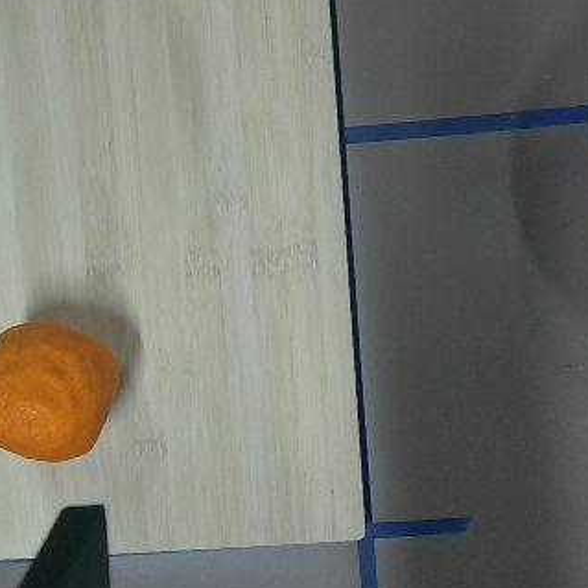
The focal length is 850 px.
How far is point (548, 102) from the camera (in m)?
0.492
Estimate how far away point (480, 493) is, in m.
0.515
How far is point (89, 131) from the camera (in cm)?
49.0
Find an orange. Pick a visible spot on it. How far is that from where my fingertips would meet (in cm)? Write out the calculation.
Where the fingertips would meet: pixel (360, 525), depth ≈ 16.0 cm
Orange: pixel (45, 382), depth ≈ 43.2 cm
Ahead = object depth − fingertip depth = 43.2 − 16.0 = 27.2 cm
Right of the fingertips ≈ -13.8 cm
Down from the fingertips ≈ 2.5 cm
Distance = √(ahead² + right² + down²) = √(27.2² + (-13.8)² + 2.5²) = 30.6 cm
